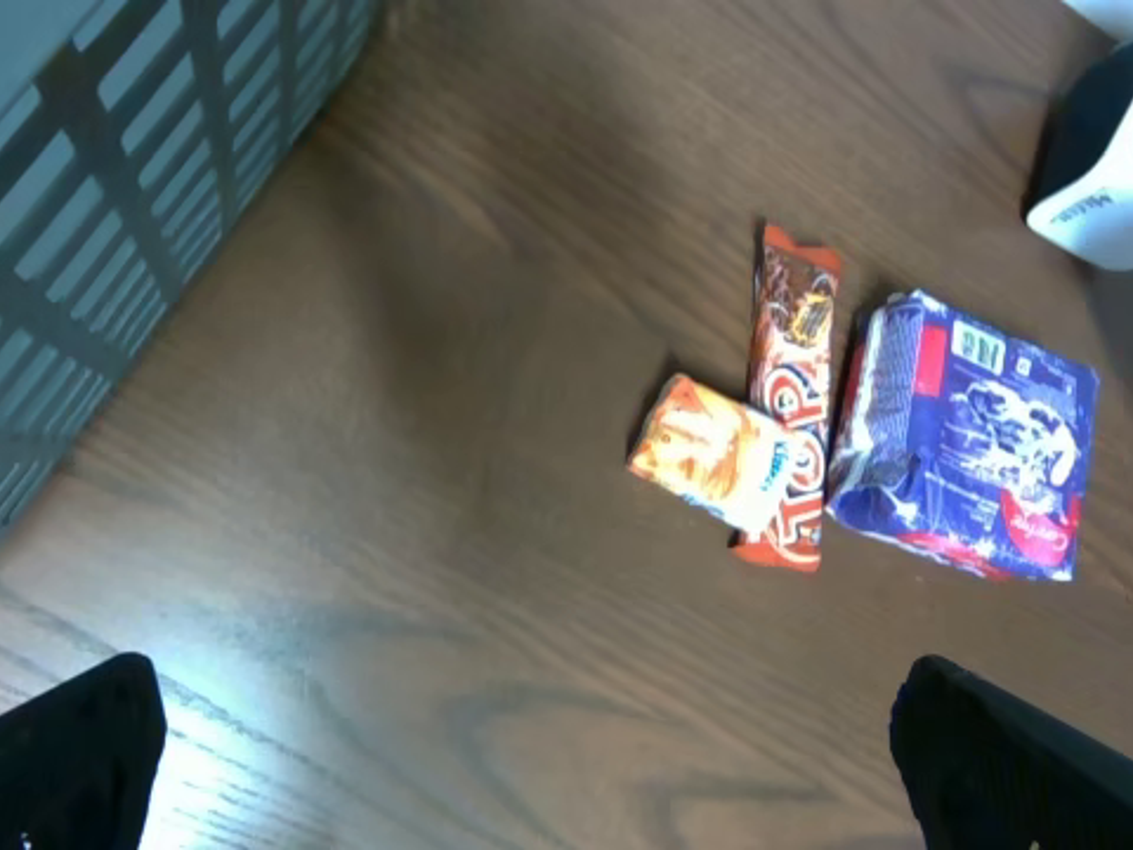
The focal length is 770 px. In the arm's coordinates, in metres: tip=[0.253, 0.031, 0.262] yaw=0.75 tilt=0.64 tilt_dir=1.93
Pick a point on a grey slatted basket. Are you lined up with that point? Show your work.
Grey slatted basket: at (24, 284)
Spot straight below the gripper: (359, 572)
Offset right in the picture ~ -0.094 m
Offset up in the picture ~ 0.078 m
Picture right, in the arm's axes = (cos(yaw), sin(yaw)) = (cos(0.75), sin(0.75)) = (0.732, 0.682)
Picture up, in the arm's axes = (-sin(yaw), cos(yaw)) = (-0.682, 0.732)
Move = offset right * picture right + offset up * picture up = -0.094 * (0.732, 0.682) + 0.078 * (-0.682, 0.732) = (-0.122, -0.007) m
Target = tip + move = (0.253, 0.031) + (-0.122, -0.007) = (0.131, 0.024) m
Distance to move = sqrt((-0.122)**2 + (-0.007)**2) = 0.122 m
Lined up (within 0.02 m)? 0.122 >= 0.02, so no
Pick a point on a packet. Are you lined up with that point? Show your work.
Packet: at (794, 270)
Spot straight below the gripper: (359, 572)
Offset right in the picture ~ 0.219 m
Offset up in the picture ~ 0.159 m
Picture right, in the arm's axes = (cos(yaw), sin(yaw)) = (cos(0.75), sin(0.75)) = (0.732, 0.682)
Picture up, in the arm's axes = (-sin(yaw), cos(yaw)) = (-0.682, 0.732)
Move = offset right * picture right + offset up * picture up = 0.219 * (0.732, 0.682) + 0.159 * (-0.682, 0.732) = (0.052, 0.266) m
Target = tip + move = (0.253, 0.031) + (0.052, 0.266) = (0.305, 0.297) m
Distance to move = sqrt(0.052**2 + 0.266**2) = 0.271 m
Lined up (within 0.02 m)? 0.271 >= 0.02, so no
